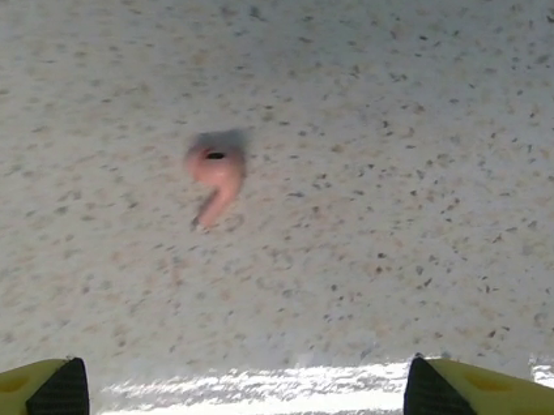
Q1. In this image, which is closer: the loose earbud located at 213,179 or point 9,385? Reply in plain English.
A1. In this photo, of the loose earbud located at 213,179 and point 9,385, the one closer to the camera is point 9,385.

Q2. how far away is point 275,375 from the camera in this shot
Give it in m. Reply in plain English.
A2. The z-distance from the camera to point 275,375 is 0.20 m.

Q3. Figure out whether point 531,108 or point 77,274 is nearer the camera. Reply in plain English.
A3. Out of point 77,274 and point 531,108, closest to the camera is point 531,108.

Q4. What's the camera depth reading for point 200,108? Give it in m. Reply in plain English.
A4. Point 200,108 is at a depth of 0.19 m.

Q5. Is point 438,128 nearer than 0.36 m to the camera or not?
A5. Yes

Q6. Compute the depth of point 178,238 in camera coordinates. Give it in m. Reply in plain English.
A6. From the lens, point 178,238 is about 0.20 m away.

